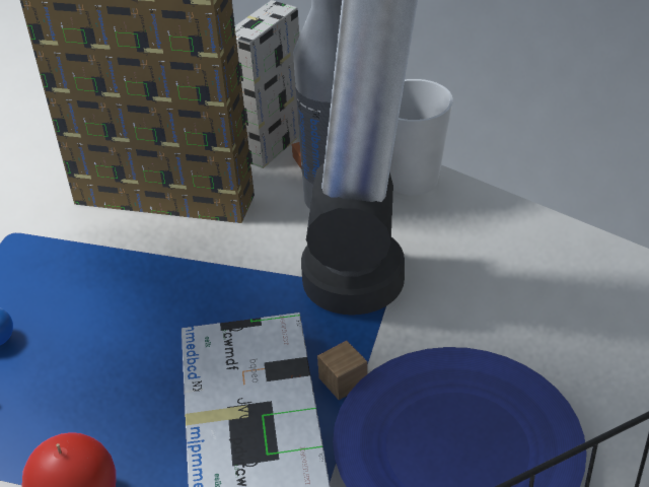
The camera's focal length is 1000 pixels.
### Please report the distance between the lens and the box at [269, 79].
Roughly 112.9 cm.

### Does the camera see the surface at [192, 305] from a shorter distance than the surface at [394, 40]? (yes/no)
No.

### How far away from the viewer does the cup at [420, 136] sit?
Roughly 106.8 cm.

### If I'm looking through this camera, how far away is the surface at [359, 308]?
Roughly 98.2 cm.

### Of the surface at [249, 81] and the surface at [495, 102], which lies nearer to the camera?
The surface at [249, 81].

### what depth is the cube at [342, 368] at
Roughly 89.7 cm.

### Please report the distance between the lens and the surface at [383, 53].
Roughly 81.9 cm.

### How far from the box at [269, 79] is the cup at [420, 136]?
Roughly 18.9 cm.

